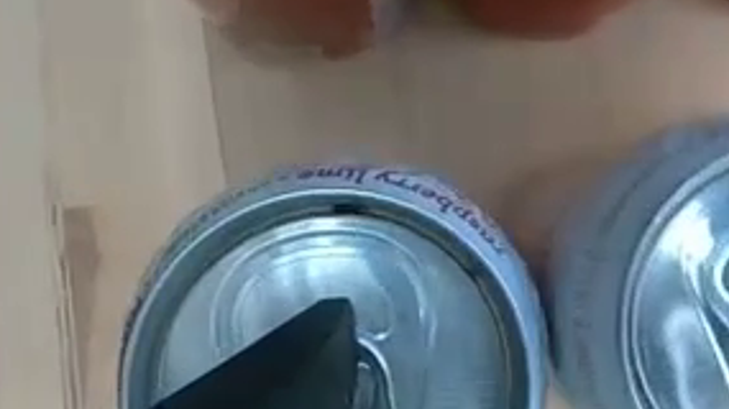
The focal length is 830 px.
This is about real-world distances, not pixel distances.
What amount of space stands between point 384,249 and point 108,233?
289mm

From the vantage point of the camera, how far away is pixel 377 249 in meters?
0.121

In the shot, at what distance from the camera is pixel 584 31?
0.226m

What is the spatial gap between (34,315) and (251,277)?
0.296m

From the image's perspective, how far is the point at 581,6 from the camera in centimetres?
19.3

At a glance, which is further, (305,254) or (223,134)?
(223,134)

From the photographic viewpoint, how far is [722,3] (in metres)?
0.229

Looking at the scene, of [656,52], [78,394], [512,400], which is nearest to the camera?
[512,400]

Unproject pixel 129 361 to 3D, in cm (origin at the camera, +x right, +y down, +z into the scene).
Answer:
(-3.1, 2.2, 12.2)

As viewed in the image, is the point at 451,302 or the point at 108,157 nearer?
the point at 451,302

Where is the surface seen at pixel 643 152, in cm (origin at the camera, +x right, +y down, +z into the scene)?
(4.6, -0.9, 13.2)

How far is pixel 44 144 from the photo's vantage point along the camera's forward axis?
38.9 centimetres

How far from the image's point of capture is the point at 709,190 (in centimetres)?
11.5

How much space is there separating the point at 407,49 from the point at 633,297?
0.441 feet

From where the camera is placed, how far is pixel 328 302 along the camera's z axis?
4.26 inches

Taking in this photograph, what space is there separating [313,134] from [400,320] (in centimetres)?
12.2

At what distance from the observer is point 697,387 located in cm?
11.5

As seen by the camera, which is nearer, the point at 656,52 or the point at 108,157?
the point at 656,52

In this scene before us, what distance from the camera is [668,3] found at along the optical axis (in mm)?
230

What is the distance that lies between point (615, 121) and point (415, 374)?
0.449 feet

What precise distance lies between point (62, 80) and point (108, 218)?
0.208ft

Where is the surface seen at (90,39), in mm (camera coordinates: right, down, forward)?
(-117, -73, 389)

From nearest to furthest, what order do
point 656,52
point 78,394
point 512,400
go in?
point 512,400 → point 656,52 → point 78,394
